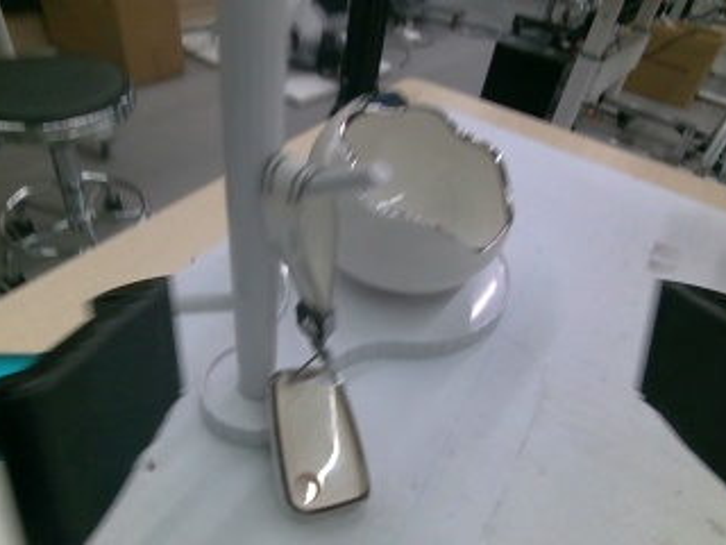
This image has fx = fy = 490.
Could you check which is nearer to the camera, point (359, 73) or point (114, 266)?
point (114, 266)

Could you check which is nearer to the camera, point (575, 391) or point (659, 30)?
point (575, 391)

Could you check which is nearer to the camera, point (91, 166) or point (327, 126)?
point (327, 126)

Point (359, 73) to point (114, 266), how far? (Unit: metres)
about 1.2 m

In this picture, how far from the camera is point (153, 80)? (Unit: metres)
about 1.9 m

